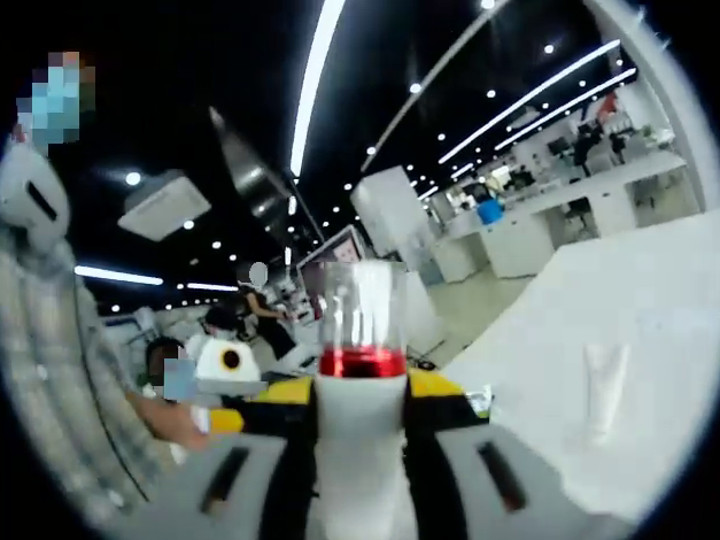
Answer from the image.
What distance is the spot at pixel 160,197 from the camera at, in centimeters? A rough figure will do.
174 cm
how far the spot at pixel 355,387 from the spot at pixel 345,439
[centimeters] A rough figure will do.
3 cm
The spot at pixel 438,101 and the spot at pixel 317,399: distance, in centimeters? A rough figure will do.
426 cm
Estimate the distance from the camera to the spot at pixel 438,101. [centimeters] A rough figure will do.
305 cm
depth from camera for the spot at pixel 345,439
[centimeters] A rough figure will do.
8 cm
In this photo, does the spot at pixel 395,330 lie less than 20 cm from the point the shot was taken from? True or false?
True
